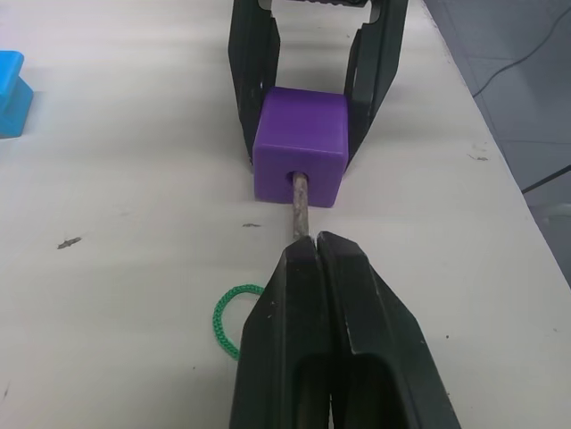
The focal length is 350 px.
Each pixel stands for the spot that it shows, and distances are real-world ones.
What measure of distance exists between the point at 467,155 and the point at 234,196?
3.87 inches

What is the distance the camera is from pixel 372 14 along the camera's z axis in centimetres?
12.1

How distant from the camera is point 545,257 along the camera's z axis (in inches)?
4.72

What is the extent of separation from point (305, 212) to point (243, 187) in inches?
1.22

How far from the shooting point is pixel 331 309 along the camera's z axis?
0.065 meters

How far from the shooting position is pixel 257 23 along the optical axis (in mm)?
120

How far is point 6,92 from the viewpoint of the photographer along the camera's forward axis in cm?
13.3

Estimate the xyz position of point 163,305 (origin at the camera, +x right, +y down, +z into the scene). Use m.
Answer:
(-0.037, 0.028, 0.106)

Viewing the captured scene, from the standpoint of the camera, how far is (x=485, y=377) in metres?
0.098

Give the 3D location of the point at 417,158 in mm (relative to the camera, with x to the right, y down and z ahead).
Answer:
(54, -22, 144)

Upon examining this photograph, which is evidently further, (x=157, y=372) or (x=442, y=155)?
(x=442, y=155)

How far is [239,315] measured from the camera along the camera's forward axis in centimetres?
10.5

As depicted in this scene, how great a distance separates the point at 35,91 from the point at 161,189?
0.093m

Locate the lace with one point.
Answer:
(218, 323)

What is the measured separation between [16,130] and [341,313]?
0.154 metres

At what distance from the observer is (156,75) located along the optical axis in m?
0.168

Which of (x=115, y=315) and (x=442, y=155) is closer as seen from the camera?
(x=115, y=315)
